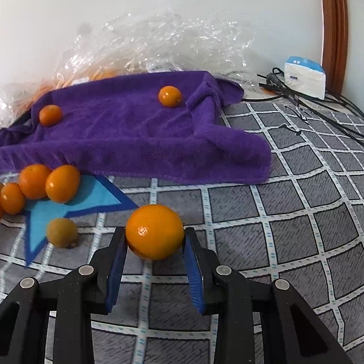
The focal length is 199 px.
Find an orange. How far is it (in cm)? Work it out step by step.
Location: (155, 231)
Opposite edges: (125, 232), (184, 232)
Size in the image = 184 - 125 = 59 px
Actual size ≈ 3.3 cm
Depth = focal length × actual size / size in the image = 199 × 3.3 / 59 = 11.1 cm
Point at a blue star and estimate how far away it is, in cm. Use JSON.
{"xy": [87, 197], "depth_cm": 17.7}
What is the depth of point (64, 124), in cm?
28.3
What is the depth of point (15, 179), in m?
0.217
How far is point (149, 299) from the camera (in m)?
0.107
